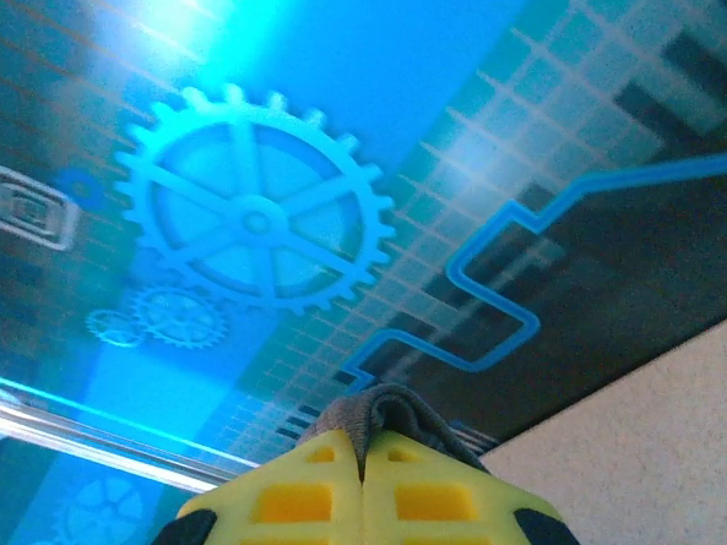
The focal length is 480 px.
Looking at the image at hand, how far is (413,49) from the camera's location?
370mm

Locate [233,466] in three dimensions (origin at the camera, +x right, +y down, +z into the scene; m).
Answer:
(-0.245, 0.366, 0.894)

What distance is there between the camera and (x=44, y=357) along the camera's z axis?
0.700 metres

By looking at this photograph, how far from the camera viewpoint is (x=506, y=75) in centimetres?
37.7

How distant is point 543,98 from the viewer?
1.267 ft

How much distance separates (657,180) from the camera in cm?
42.5

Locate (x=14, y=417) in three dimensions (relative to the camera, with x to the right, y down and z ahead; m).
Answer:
(-0.591, 0.245, 0.791)

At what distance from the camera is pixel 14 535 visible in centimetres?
72.2

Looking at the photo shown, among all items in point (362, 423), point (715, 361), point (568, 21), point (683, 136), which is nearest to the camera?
point (362, 423)

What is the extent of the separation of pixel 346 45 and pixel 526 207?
221 millimetres

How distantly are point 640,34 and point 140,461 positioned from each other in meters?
0.937

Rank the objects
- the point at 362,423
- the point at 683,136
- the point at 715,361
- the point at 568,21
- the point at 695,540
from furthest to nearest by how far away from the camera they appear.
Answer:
the point at 715,361 > the point at 695,540 > the point at 683,136 > the point at 568,21 > the point at 362,423

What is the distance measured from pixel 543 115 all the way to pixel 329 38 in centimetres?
18.4

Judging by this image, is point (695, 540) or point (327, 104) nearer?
point (327, 104)

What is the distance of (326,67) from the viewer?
38.4 centimetres

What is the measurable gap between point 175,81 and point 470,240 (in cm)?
30.9

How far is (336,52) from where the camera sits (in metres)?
0.375

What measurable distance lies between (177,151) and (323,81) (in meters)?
0.158

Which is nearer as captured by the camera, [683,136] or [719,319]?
[683,136]

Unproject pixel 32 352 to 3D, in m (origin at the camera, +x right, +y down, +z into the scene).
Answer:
(-0.488, 0.118, 0.692)

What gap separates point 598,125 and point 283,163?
0.899 feet

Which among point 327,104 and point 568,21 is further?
point 327,104

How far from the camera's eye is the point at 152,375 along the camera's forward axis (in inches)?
27.96
